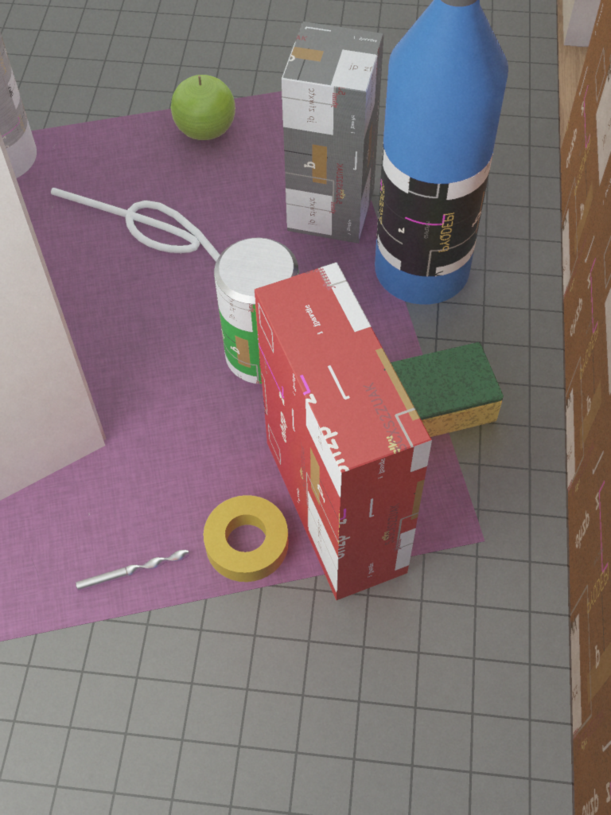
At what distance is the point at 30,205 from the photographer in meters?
1.019

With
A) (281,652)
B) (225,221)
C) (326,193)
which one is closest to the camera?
(281,652)

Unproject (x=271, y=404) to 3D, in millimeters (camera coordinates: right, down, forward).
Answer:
(-25, -2, 789)

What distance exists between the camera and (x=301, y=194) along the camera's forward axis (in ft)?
3.120

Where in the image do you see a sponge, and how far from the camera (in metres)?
(451, 388), 0.858 metres

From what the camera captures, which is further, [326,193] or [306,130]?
[326,193]

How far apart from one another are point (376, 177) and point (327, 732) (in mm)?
542

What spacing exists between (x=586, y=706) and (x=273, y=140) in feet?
2.481

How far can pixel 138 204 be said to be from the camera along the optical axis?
3.313 feet

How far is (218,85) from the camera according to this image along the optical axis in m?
1.025

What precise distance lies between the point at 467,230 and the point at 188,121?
0.315 metres

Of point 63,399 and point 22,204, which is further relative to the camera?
point 63,399

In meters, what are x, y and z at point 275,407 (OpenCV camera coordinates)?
(-0.022, 0.000, 0.775)

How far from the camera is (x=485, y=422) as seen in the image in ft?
2.890

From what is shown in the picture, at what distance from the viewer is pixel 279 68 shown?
111.8cm

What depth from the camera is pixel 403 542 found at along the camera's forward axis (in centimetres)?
75.9

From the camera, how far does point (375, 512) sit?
695 mm

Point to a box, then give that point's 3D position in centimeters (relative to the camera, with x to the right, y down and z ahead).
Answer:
(331, 129), at (2.2, -23.1, 87.6)

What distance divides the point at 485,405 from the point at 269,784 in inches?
13.34
